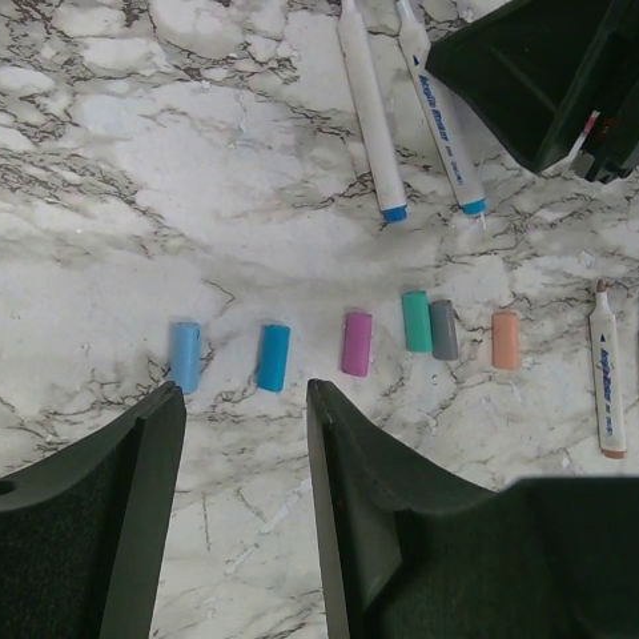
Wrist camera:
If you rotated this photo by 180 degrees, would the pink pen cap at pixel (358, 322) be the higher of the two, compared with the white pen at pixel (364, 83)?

Yes.

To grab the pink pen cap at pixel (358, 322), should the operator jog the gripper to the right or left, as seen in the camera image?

Right.

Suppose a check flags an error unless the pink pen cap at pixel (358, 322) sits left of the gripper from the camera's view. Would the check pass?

No.

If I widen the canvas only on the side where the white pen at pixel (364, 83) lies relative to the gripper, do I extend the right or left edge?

Right.

